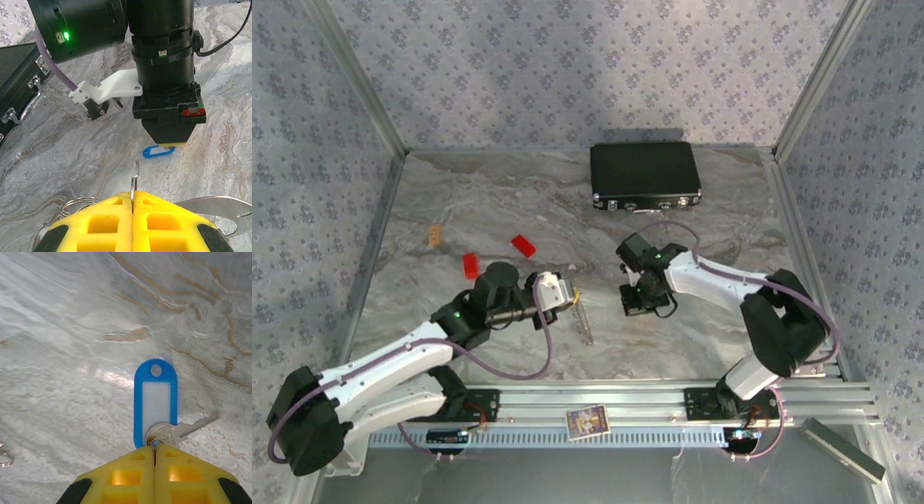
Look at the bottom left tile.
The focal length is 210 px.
As viewed from the wrist camera, by how much is the blue key at (155, 396) above or below the gripper's line?
-> up 0.016 m
How far must I push the gripper forward so the fingertips line up with the blue key at (155, 396)?
A: 0.026 m B: 0.037 m
-> A
